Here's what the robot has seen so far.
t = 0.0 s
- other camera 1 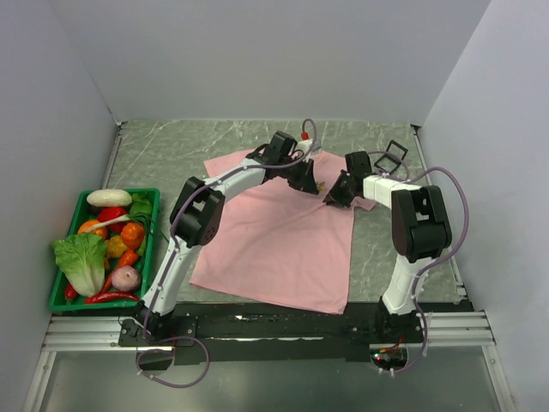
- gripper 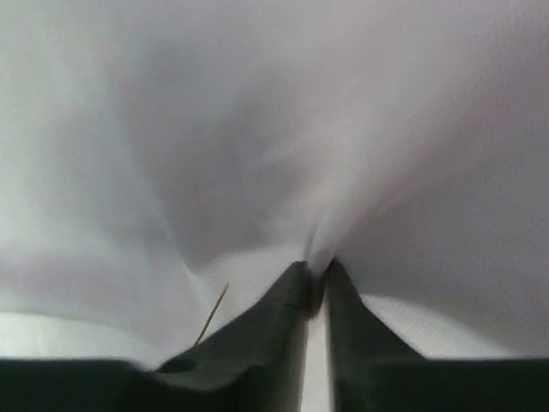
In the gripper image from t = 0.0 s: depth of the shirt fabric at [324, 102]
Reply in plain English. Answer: Roughly 12.1 cm from the viewpoint.
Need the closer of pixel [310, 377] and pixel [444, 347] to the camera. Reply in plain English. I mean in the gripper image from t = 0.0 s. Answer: Closer: pixel [444, 347]
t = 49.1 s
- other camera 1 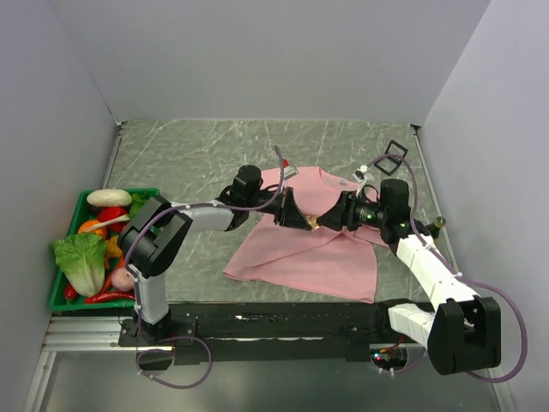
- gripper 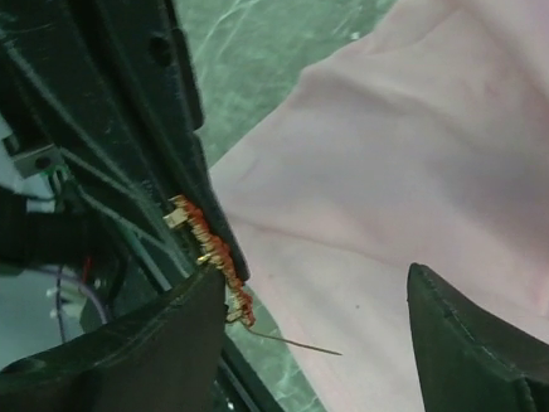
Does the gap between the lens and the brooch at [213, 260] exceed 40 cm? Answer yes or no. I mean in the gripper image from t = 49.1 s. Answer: No
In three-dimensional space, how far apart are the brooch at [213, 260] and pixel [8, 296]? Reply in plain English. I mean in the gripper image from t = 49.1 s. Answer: Straight line: 77.6 cm.
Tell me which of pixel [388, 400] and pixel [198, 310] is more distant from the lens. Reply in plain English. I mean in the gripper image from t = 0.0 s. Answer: It would be pixel [198, 310].
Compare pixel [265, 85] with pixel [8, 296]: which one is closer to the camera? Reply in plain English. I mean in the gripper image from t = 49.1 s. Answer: Pretty sure it's pixel [265, 85].
